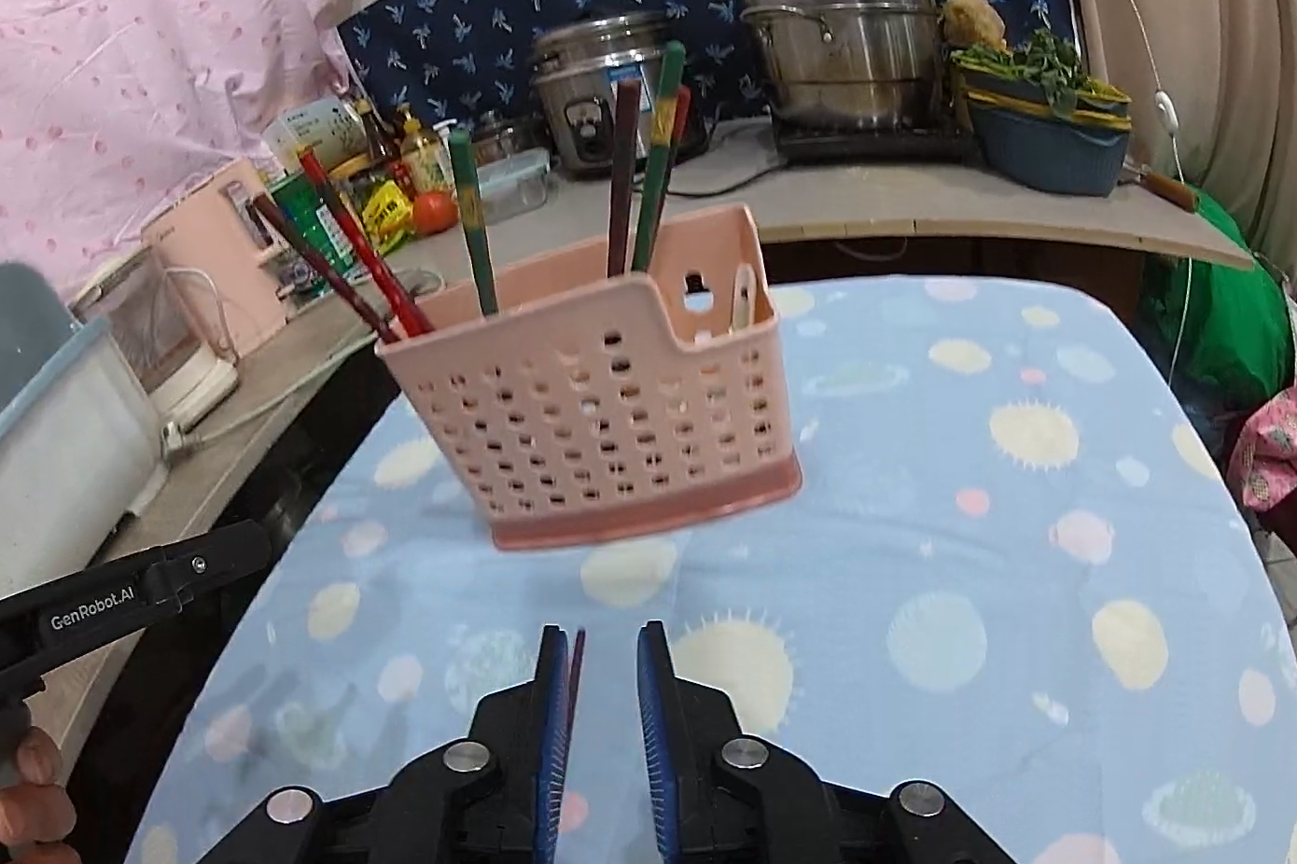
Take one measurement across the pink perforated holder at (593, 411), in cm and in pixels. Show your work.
Real span ≈ 15.8 cm
Opposite edges: (557, 251), (629, 536)
Span in pixels = √((629 − 557)² + (536 − 251)²) = 294 px
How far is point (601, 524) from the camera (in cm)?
32.2
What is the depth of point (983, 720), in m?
0.18
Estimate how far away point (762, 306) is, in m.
0.27
